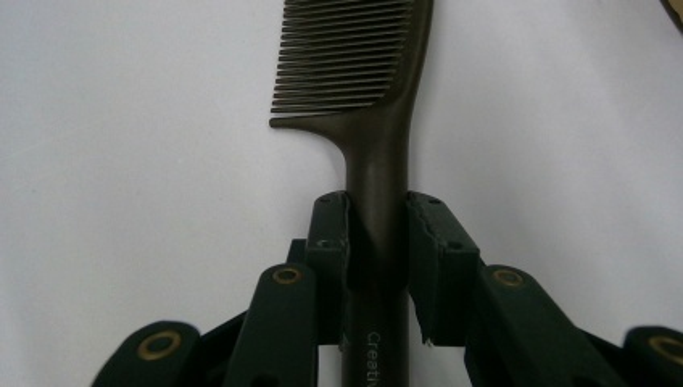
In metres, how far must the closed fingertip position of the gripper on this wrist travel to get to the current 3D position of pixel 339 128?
0.033

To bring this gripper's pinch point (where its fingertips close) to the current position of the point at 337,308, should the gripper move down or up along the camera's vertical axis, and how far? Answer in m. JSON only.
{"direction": "down", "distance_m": 0.017}

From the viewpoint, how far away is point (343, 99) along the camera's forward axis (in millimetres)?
93

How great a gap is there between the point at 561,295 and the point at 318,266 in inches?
3.46

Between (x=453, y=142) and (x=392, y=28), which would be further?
(x=453, y=142)

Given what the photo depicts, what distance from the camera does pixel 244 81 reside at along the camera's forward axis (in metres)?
0.120

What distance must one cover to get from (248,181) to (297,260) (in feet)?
0.157

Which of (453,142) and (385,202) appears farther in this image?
(453,142)

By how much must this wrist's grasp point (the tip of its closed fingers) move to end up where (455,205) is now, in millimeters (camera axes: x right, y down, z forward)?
(29, -3, 3)

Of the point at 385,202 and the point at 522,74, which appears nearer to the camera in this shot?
the point at 385,202

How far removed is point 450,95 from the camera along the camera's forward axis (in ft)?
0.395

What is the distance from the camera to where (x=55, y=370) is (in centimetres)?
10.7

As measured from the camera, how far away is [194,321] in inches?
4.29

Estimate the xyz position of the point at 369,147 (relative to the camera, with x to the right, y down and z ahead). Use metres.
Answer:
(0.007, -0.012, 0.089)

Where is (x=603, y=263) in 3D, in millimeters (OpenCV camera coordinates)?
(85, 23, 113)

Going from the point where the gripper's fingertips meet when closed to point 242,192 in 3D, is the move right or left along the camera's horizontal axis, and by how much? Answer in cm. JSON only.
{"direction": "left", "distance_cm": 4.1}

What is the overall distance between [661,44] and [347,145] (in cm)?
12.5

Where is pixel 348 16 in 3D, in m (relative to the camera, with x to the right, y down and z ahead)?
(0.002, -0.050, 0.099)

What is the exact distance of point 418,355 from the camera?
0.316 feet

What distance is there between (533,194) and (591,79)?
0.155ft

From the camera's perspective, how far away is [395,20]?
9.7 centimetres

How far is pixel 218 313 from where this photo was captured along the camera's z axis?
0.359 feet

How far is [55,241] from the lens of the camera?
0.112 meters

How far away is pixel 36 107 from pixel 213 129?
61 millimetres
